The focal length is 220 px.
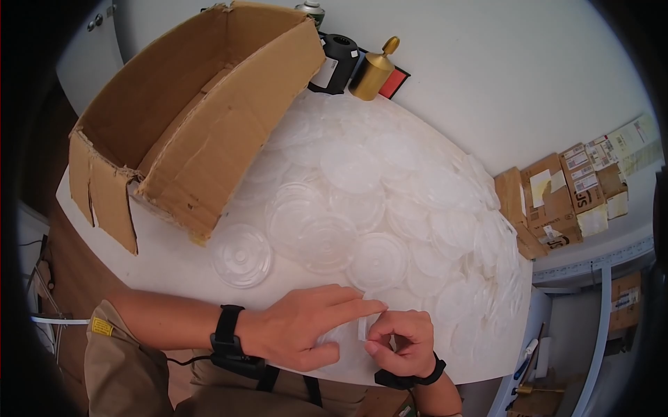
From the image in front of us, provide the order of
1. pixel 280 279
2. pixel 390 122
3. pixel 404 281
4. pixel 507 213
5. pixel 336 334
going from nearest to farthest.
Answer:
pixel 336 334, pixel 280 279, pixel 404 281, pixel 390 122, pixel 507 213

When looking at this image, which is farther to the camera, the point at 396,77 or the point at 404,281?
the point at 396,77

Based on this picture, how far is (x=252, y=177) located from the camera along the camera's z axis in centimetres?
27.3

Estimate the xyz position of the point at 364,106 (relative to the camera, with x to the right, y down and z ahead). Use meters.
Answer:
(0.040, -0.230, 0.391)

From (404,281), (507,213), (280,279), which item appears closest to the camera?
(280,279)

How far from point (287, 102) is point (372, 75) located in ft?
0.833

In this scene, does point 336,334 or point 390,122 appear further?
point 390,122

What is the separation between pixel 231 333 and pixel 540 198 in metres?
0.695

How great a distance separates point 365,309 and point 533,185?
1.906ft

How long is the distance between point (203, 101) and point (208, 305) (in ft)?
0.692

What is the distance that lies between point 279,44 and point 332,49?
0.175 metres

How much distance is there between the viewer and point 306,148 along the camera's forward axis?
302 mm

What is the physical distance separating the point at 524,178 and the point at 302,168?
0.617 meters

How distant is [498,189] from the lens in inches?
20.67

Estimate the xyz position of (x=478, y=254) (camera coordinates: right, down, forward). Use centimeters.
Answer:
(24.7, 6.4, 33.6)

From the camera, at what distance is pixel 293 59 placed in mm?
211

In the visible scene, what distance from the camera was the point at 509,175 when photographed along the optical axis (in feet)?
1.646

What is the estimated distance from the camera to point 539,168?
416mm

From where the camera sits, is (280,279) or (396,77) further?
(396,77)

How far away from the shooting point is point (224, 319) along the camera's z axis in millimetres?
199

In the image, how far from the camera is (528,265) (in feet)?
1.723

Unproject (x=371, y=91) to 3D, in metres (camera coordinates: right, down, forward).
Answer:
(0.060, -0.290, 0.420)

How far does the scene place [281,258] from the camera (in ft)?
0.932
